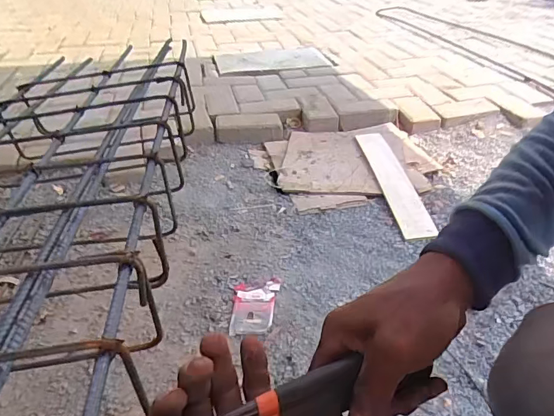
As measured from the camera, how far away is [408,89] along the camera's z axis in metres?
1.709

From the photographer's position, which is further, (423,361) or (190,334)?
(190,334)

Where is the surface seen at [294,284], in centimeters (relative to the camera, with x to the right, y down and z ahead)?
(3.4, 15.0, 90.2)

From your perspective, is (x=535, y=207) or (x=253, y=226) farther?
(x=253, y=226)

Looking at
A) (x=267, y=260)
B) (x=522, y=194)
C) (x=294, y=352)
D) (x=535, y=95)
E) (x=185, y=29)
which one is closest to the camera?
(x=522, y=194)

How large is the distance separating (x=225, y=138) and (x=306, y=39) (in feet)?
3.881

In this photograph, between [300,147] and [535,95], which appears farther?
[535,95]

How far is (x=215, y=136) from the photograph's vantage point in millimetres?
1442

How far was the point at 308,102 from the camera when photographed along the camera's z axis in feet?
5.218

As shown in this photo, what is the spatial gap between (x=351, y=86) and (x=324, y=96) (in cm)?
15.6

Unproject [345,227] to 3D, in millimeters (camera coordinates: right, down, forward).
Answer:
(159, 46, 1055)

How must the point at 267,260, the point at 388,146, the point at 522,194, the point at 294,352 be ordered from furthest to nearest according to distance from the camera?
the point at 388,146 > the point at 267,260 > the point at 294,352 > the point at 522,194

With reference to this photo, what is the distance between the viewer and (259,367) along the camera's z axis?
11.95 inches

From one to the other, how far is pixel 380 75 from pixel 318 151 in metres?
0.690

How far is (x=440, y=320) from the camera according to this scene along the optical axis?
0.272 metres

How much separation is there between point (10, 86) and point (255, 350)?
174.1cm

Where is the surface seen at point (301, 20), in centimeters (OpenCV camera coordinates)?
(14.6, -108.1, 269.1)

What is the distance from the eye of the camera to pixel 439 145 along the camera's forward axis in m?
1.405

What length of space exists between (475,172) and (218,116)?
79.6 centimetres

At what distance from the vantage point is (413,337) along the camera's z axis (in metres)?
0.262

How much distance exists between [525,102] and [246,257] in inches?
46.89

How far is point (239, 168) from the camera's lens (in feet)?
4.320

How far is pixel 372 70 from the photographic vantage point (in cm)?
195.1
